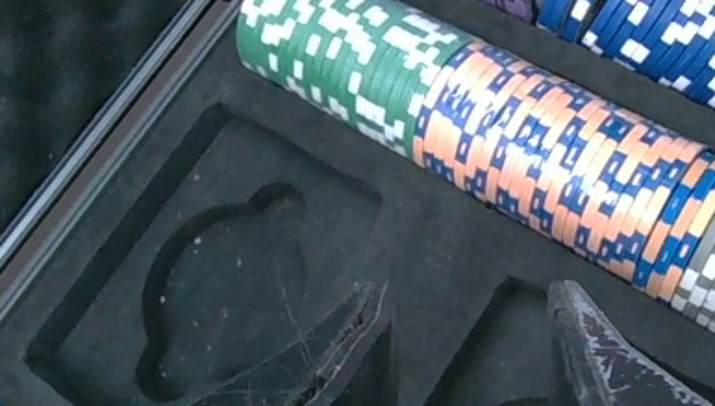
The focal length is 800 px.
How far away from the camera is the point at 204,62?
0.26m

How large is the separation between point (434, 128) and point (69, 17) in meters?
0.13

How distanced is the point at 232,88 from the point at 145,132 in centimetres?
2.9

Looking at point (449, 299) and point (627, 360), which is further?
point (449, 299)

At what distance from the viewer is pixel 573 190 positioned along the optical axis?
7.31 inches

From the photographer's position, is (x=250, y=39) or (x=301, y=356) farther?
(x=250, y=39)

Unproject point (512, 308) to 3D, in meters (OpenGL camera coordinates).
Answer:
(0.040, -0.027, -0.204)

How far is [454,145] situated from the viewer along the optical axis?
0.20m

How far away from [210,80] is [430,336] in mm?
107

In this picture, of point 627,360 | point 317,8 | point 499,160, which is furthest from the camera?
point 317,8

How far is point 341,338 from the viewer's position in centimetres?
11.4

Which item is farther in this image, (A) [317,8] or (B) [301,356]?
(A) [317,8]

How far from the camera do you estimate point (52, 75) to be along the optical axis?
26.7 centimetres

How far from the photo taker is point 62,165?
0.830 feet

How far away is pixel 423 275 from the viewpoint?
0.21 meters

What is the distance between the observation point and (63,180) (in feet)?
0.83

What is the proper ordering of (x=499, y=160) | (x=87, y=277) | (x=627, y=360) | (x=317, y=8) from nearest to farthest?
(x=627, y=360) → (x=499, y=160) → (x=317, y=8) → (x=87, y=277)

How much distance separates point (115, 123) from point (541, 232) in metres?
0.14

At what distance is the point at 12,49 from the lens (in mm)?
266

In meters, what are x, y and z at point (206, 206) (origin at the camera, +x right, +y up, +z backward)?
(-0.044, -0.001, -0.253)

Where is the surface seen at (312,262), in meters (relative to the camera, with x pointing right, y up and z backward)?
(-0.012, -0.017, -0.233)

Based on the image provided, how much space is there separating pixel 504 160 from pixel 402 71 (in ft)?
0.12

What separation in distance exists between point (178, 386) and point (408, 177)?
9.2 centimetres
